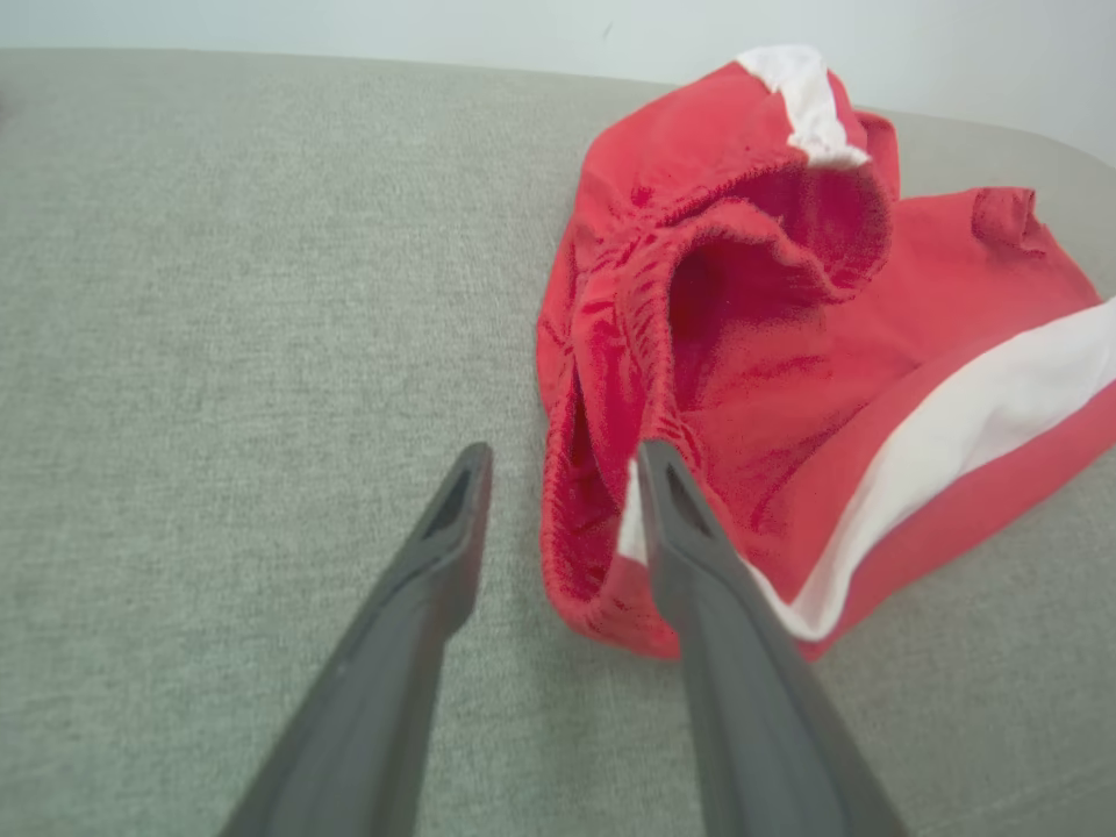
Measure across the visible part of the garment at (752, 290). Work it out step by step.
Actual size ≈ 19.5 cm
Edges: (630, 115), (942, 563)
Apparent size = √((942 - 630)² + (563 - 115)²) = 546 px
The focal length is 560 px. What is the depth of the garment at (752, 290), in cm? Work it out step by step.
Depth = focal length × actual size / apparent size = 560 × 19.5 / 546 = 20.0 cm
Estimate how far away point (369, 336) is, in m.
0.172
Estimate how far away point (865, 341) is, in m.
0.208
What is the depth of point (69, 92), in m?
0.247
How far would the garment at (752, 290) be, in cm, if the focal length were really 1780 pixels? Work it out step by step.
Depth = focal length × actual size / apparent size = 1780 × 19.5 / 546 = 63.6 cm
